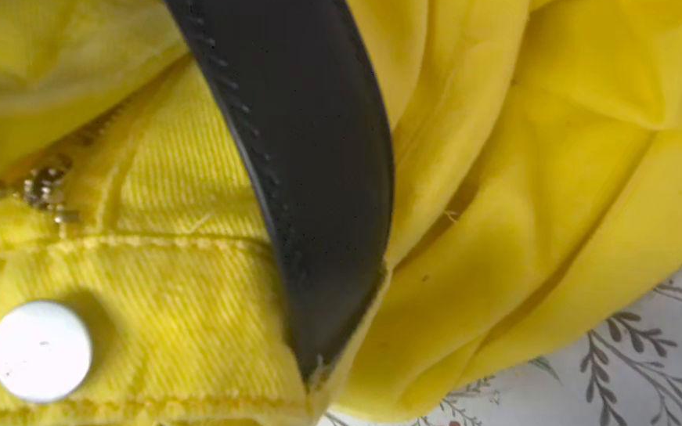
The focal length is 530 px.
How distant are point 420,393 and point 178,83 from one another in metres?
0.117

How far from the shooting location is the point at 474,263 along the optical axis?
17.1 centimetres

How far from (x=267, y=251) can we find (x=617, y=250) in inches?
5.08

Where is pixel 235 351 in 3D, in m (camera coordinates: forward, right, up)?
(0.092, -0.018, -0.022)

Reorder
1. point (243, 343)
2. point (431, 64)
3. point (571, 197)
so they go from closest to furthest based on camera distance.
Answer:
point (243, 343), point (431, 64), point (571, 197)

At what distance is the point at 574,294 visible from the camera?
0.549ft

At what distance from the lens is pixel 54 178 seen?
9.6 cm

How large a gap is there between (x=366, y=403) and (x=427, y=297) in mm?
37

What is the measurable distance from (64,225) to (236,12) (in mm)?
44

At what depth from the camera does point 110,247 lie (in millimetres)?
91

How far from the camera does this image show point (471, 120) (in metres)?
0.158

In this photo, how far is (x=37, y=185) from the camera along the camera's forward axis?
93 millimetres

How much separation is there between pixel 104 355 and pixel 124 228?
0.065 ft

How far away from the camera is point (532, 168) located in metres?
0.183

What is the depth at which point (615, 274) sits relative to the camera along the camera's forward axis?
168mm

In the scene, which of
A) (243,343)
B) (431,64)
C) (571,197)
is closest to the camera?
(243,343)

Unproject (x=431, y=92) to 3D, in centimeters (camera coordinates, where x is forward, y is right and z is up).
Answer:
(15.9, 2.8, 3.4)

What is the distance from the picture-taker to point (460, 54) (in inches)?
6.35

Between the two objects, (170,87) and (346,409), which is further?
(346,409)

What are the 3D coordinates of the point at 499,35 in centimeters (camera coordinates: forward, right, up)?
(16.2, 5.0, 5.2)

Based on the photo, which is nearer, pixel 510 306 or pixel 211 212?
pixel 211 212

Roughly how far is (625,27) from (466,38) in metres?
0.059
